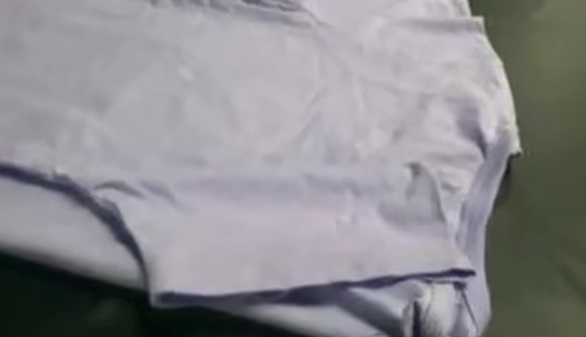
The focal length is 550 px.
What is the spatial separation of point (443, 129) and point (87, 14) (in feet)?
1.043

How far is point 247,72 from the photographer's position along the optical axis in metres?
0.430

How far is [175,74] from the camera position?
1.414 feet

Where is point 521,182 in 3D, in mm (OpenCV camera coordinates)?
(154, 9, 352)

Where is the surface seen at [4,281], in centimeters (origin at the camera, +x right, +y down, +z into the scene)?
(-15.5, 6.2, 32.4)

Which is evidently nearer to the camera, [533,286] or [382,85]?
[533,286]

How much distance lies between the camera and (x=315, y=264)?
28.6 cm

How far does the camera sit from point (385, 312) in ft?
0.864

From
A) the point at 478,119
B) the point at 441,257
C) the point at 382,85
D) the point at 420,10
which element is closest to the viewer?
the point at 441,257

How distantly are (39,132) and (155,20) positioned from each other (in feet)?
0.497

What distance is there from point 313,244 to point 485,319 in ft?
0.326

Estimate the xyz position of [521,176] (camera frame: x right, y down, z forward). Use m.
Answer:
(0.156, 0.004, 0.357)

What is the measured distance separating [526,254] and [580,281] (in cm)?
3.4

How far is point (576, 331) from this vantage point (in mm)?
267

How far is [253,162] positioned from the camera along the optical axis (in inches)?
13.92

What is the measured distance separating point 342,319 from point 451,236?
2.96 inches

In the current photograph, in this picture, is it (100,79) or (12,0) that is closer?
(100,79)

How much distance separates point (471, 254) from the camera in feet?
0.952

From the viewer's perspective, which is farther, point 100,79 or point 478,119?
point 100,79

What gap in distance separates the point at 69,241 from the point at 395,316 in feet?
0.586

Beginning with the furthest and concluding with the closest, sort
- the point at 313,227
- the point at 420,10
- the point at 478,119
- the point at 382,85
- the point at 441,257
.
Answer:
the point at 420,10
the point at 382,85
the point at 478,119
the point at 313,227
the point at 441,257

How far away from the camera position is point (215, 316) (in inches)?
11.56

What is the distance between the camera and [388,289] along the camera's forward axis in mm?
273
